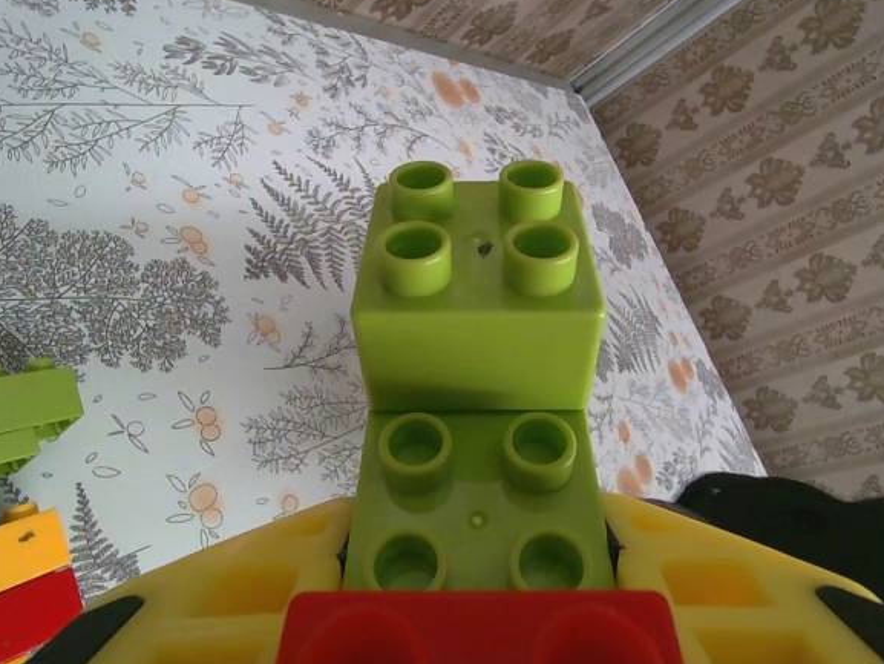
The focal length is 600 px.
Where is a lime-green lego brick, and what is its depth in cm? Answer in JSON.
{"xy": [471, 508], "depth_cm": 7.5}
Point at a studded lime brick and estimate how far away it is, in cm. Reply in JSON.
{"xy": [478, 308], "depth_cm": 7.2}
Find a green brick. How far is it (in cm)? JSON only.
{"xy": [39, 399], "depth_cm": 20.5}
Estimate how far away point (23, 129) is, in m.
0.270
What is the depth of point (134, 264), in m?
0.283
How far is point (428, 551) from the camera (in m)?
0.069
